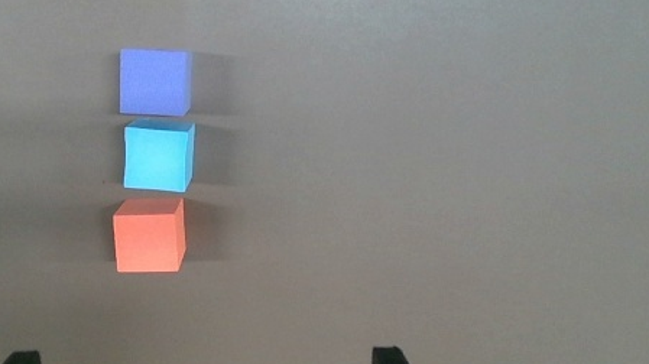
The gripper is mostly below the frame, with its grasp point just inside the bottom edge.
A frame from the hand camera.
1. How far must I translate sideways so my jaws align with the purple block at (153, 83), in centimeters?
It comes to 7.0 cm left.
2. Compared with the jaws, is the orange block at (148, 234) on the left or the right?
It's left for the orange block at (148, 234).
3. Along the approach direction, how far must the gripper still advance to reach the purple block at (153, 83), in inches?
Still 14.6 in.
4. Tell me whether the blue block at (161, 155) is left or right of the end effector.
Hmm, left.
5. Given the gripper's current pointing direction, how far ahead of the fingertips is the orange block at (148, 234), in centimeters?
The orange block at (148, 234): 38.9 cm.
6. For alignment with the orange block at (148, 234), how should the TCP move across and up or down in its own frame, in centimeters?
Go 8.2 cm left and 6.5 cm down.
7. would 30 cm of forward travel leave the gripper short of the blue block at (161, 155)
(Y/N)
Y.
